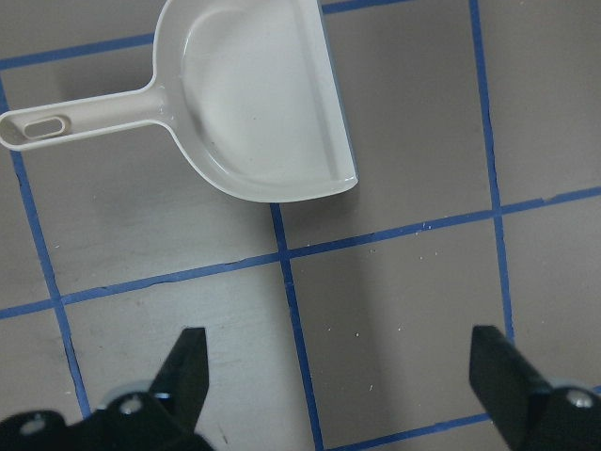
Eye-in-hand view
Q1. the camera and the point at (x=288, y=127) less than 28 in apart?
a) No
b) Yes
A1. b

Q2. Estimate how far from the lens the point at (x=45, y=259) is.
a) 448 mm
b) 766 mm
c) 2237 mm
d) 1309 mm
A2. a

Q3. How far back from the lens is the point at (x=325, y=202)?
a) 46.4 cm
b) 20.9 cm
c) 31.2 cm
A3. a

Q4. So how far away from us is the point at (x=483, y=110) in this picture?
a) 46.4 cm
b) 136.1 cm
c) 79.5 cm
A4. a

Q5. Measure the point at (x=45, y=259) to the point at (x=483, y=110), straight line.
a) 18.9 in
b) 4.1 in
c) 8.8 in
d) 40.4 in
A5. a

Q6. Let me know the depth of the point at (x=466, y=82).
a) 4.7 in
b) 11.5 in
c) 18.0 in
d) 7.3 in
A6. c

